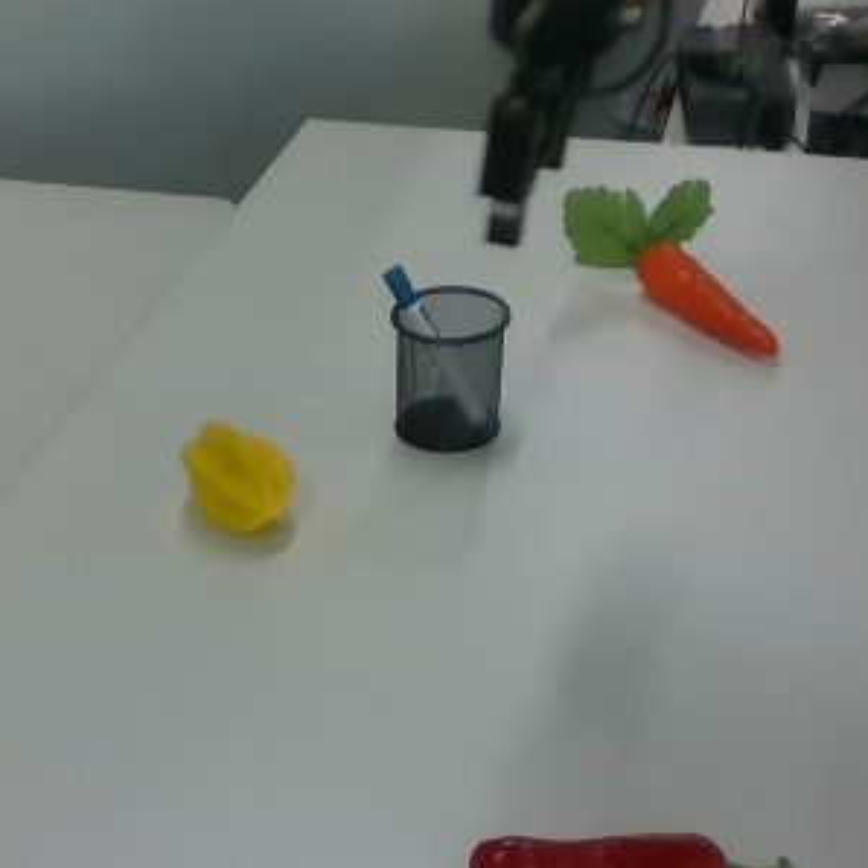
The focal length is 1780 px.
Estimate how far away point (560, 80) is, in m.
1.02
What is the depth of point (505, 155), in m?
1.00
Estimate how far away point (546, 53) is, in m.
0.99
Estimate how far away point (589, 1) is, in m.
0.97
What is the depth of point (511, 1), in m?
0.98
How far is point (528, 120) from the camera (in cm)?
98.6
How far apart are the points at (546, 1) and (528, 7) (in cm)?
1.0
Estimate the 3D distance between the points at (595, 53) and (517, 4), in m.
0.05
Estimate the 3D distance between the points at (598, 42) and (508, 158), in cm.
7.9
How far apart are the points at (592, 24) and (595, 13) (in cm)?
0.7
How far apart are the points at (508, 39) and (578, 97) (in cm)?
9.3
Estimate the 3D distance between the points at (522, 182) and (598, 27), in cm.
9.1
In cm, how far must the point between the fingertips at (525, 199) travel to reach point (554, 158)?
4.4
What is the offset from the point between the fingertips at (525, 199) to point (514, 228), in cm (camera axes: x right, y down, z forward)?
-1.5, 2.7, -4.4
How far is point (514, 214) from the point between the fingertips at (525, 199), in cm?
6.3
